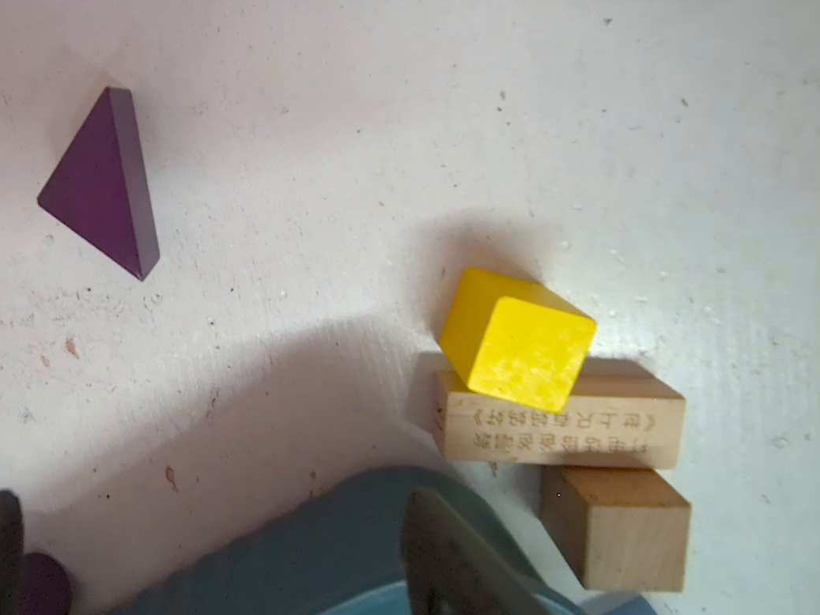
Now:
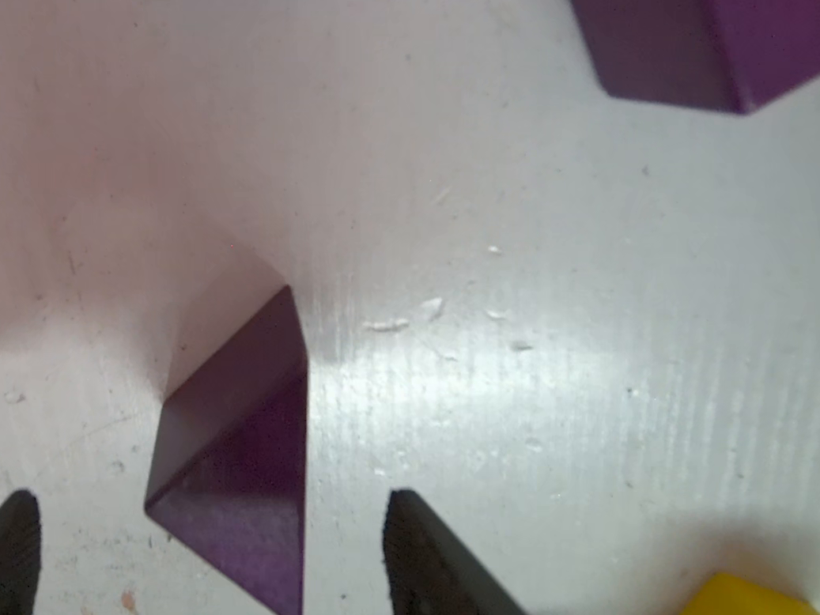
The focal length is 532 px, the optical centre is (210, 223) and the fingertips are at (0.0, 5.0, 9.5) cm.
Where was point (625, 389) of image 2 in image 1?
[356, 131]
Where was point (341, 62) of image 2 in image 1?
out of view
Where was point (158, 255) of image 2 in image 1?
[53, 85]
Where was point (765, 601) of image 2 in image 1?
[507, 286]
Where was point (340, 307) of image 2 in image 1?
[165, 102]
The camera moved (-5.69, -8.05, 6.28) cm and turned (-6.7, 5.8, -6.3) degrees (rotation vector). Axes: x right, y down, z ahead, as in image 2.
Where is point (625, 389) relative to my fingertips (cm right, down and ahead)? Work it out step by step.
Same point in image 1: (356, 131)
Lens distortion: small
Without the rotation = (356, 131) rotated by (6.7, -5.8, 6.3) degrees = (315, 82)
Shift in x = 315 − 625 = -310 px
Pixels from centre = 315 − 210 = 105 px
Depth = (focal length × move right − pixels from centre × move ahead) ÷ shift = (532 × (-5.69) − 105 × 6.28) ÷ (-310) = (-3027.08 − 659.4) ÷ (-310) = -3686.48 ÷ (-310) = 11.9 cm
Right of the camera ≈ 9.3 cm
Down from the camera ≈ 3.5 cm
Offset = (right, down, depth) − fingertips = (9.3, 3.5, 11.9) − (0.0, 5.0, 9.5) = (9.3, -1.5, 2.4) cm
Between the fingers? no
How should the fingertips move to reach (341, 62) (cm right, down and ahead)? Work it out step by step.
Same point in image 1: out of view, so can't triangulate
Estimated depth ≈ 10.0 cm
Right of the camera ≈ 2.5 cm
Down from the camera ≈ -2.8 cm
Offset = (right, down, depth) − fingertips = (2.5, -2.8, 10.0) − (0.0, 5.0, 9.5) = (2.5, -7.8, 0.5) cm
Between the fingers? no
